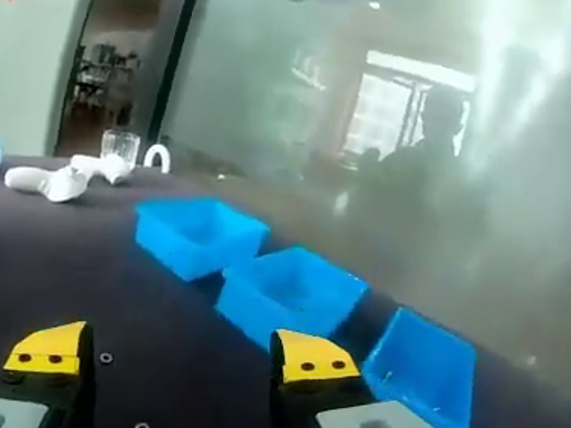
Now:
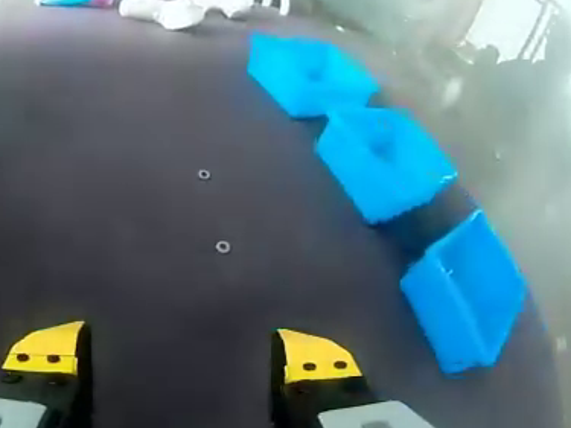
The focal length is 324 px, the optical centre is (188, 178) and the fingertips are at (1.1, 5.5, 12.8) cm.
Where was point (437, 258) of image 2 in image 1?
[373, 370]
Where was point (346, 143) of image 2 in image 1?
[246, 297]
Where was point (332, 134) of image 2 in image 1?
[231, 292]
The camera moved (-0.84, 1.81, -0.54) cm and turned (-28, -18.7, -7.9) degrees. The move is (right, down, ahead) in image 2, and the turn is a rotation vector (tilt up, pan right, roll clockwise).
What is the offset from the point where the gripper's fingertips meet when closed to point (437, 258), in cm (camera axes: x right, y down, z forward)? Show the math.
Match in image 1: (373, 370)
Lens distortion: too large to triangulate
Depth ≈ 20.0 cm
Right of the camera ≈ 20.4 cm
Down from the camera ≈ 6.5 cm
From the fingertips = (right, down, depth) − fingertips = (20.4, 6.5, 20.0) − (1.1, 5.5, 12.8) = (19.3, 1.0, 7.2) cm
If I closed now, would that point be between the fingertips? no
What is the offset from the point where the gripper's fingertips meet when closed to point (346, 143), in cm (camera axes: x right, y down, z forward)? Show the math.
Match in image 1: (246, 297)
Lens distortion: too large to triangulate
Depth ≈ 29.2 cm
Right of the camera ≈ 15.7 cm
Down from the camera ≈ -3.5 cm
From the fingertips = (right, down, depth) − fingertips = (15.7, -3.5, 29.2) − (1.1, 5.5, 12.8) = (14.6, -9.0, 16.4) cm
If I closed now, would that point be between the fingertips? no
